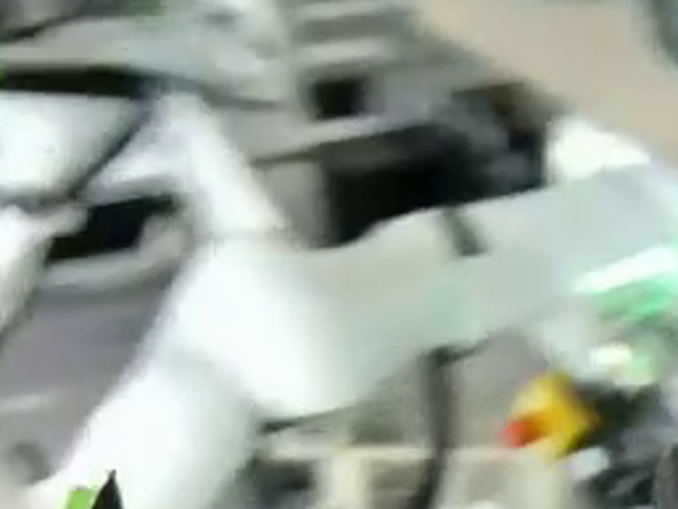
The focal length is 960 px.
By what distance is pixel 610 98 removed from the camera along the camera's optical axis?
0.615 meters

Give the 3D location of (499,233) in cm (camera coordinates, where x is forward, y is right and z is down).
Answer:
(77.9, 13.1, -1.7)

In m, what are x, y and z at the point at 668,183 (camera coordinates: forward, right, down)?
(0.796, 0.283, -0.060)

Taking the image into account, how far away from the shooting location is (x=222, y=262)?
0.759m

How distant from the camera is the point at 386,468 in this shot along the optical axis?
252.7 cm

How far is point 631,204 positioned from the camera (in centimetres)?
81.5

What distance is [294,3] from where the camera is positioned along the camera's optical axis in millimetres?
2001

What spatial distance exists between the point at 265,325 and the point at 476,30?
300 mm

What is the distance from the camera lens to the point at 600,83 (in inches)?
24.60

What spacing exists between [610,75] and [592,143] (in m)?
0.297

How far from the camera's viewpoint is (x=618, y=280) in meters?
0.789

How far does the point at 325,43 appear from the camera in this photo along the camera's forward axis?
7.562 ft

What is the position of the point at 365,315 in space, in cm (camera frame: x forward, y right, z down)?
(72.6, 2.0, 4.6)

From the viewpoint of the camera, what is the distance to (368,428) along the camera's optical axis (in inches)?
96.21
